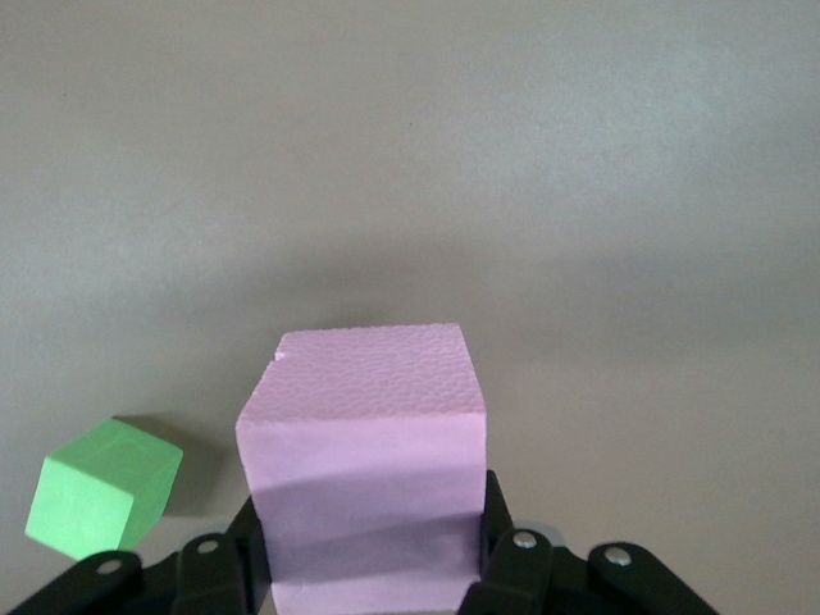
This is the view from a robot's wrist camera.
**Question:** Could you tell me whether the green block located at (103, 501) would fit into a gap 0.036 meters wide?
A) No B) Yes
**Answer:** A

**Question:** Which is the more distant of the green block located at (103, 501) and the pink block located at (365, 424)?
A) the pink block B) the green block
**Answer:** B

